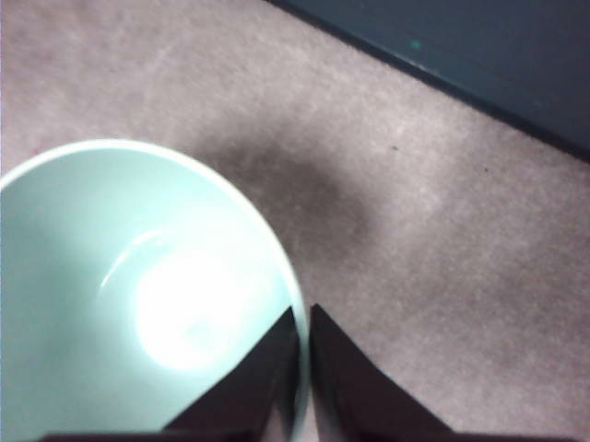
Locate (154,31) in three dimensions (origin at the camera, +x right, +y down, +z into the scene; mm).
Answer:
(-66, -84, 186)

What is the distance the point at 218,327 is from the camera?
0.16 meters

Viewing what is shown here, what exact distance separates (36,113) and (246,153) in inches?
4.12

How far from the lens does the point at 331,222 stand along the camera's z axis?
164 millimetres

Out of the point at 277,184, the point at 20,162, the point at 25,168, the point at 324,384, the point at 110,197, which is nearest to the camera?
the point at 324,384

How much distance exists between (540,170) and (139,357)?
169 mm

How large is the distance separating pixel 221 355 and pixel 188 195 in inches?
2.57

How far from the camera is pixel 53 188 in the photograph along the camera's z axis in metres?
0.13

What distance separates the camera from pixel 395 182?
16.1cm

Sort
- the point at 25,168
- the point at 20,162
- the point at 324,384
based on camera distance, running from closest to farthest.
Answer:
the point at 324,384, the point at 25,168, the point at 20,162

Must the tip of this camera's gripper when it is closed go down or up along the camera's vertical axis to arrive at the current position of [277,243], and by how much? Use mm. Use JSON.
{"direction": "up", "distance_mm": 23}

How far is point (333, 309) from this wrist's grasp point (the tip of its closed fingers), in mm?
39

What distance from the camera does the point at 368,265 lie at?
0.16 m

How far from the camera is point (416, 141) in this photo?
0.16 m

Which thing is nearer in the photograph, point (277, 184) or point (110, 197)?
point (110, 197)

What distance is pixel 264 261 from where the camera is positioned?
148 mm

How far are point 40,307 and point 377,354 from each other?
126 millimetres

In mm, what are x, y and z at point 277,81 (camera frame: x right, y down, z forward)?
(-10, -58, 173)

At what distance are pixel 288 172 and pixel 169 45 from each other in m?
0.08

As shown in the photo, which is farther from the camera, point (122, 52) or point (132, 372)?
point (122, 52)

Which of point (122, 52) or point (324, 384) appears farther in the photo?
point (122, 52)

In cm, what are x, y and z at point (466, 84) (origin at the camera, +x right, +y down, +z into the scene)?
(6.0, -5.0, 15.2)

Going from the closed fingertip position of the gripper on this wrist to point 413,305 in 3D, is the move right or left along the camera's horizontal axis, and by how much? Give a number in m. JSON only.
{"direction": "right", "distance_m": 0.040}

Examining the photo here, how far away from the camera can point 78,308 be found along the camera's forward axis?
0.534 ft

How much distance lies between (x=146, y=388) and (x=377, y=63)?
157mm

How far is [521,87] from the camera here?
151 mm

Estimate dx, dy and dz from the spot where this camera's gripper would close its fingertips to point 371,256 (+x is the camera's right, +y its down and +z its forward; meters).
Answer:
(0.025, -0.016, 0.036)
